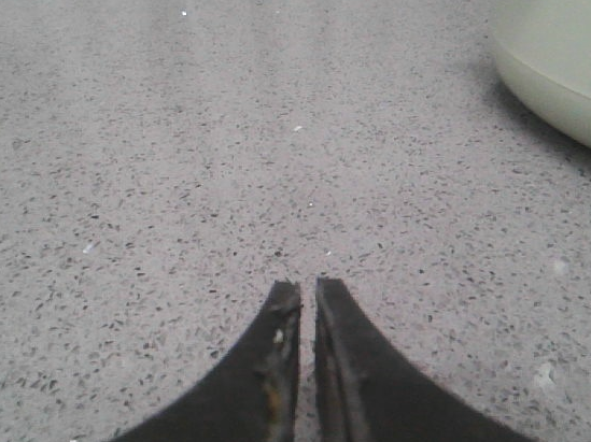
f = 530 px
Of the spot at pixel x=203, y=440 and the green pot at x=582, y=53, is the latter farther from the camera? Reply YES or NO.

YES

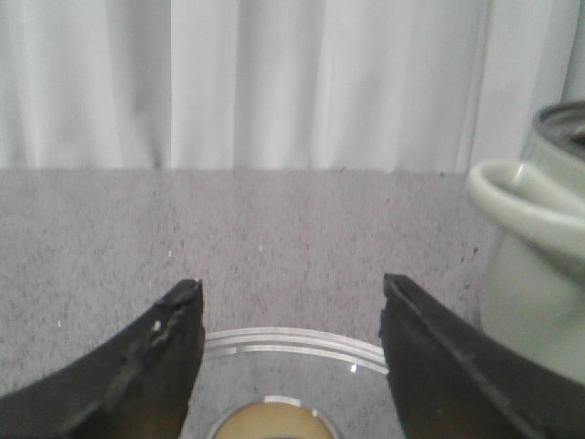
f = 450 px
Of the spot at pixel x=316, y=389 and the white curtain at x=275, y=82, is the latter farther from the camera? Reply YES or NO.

YES

